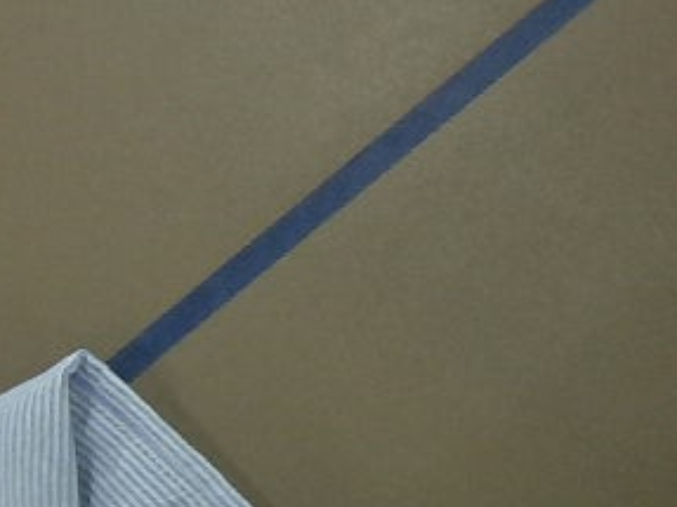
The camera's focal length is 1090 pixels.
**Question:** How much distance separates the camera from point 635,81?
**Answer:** approximately 29 cm

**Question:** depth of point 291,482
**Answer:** approximately 28 cm

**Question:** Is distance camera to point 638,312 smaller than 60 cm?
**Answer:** yes

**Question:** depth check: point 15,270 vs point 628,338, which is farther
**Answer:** point 15,270

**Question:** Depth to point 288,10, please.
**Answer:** approximately 33 cm

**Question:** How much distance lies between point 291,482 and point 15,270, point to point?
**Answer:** approximately 11 cm

